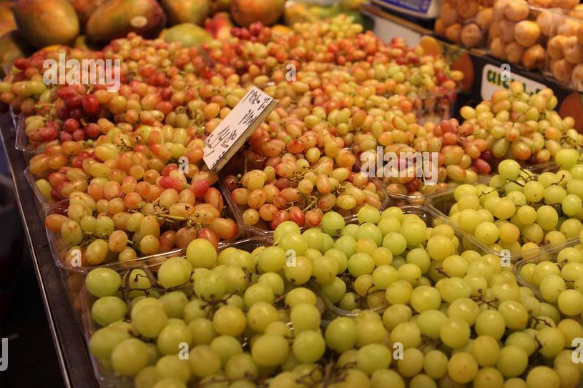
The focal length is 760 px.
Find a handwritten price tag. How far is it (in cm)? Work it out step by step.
Location: (237, 127)
Endpoints: (206, 164), (265, 93)
Apparent size = √((265 - 206)² + (164 - 93)²) = 92 px
True size ≈ 8.0 cm
Distance from the camera = focal length × true size / apparent size = 760 × 8.0 / 92 = 66.1 cm
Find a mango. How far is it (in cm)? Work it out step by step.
Location: (126, 18)
Endpoints: (86, 27), (162, 8)
Apparent size = √((162 - 86)² + (27 - 8)²) = 78 px
True size ≈ 10.2 cm
Distance from the camera = focal length × true size / apparent size = 760 × 10.2 / 78 = 99.4 cm
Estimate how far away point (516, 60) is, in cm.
91.6
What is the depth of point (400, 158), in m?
0.698
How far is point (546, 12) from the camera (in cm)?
87.8
